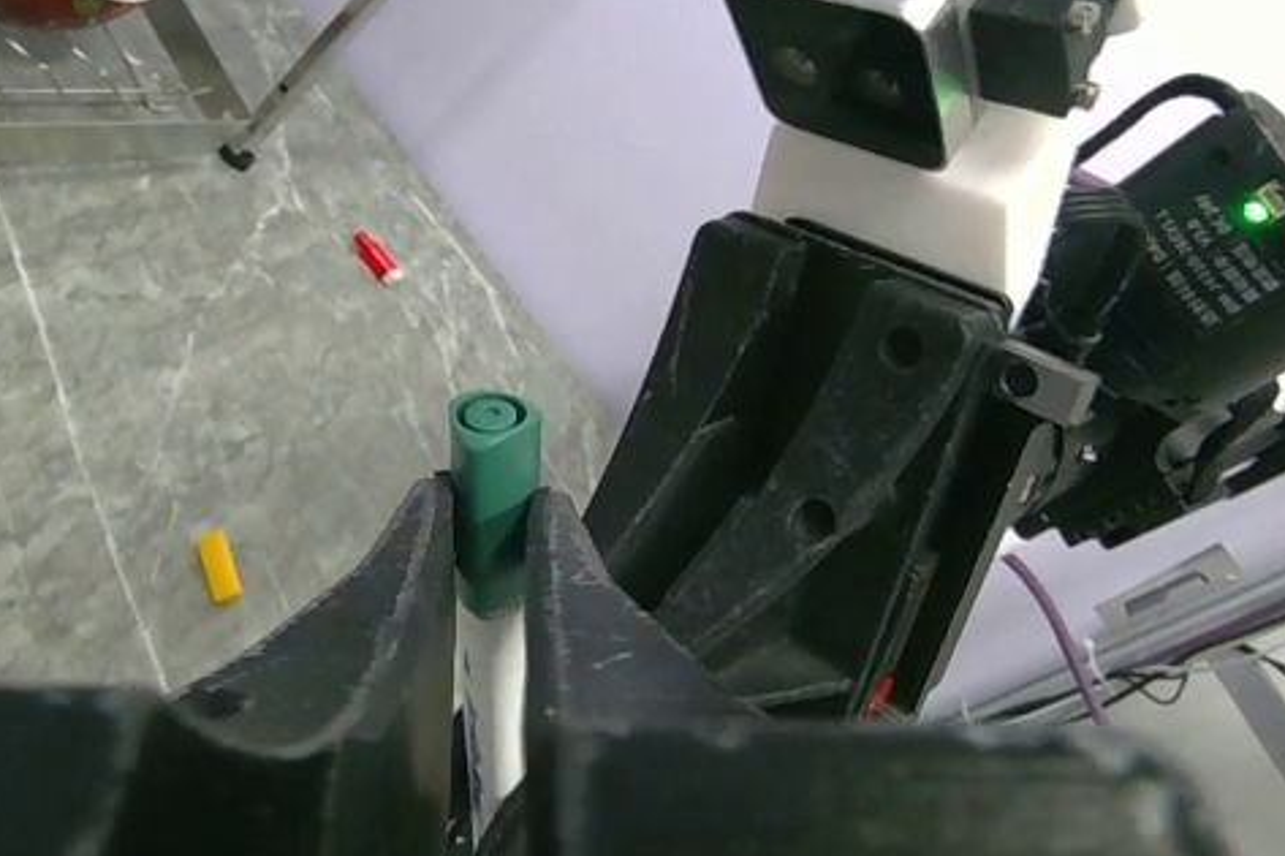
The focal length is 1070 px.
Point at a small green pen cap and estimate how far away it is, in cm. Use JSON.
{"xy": [498, 430], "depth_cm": 13.6}
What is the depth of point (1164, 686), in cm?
79.0
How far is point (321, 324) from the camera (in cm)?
63.3
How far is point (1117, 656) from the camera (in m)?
0.801
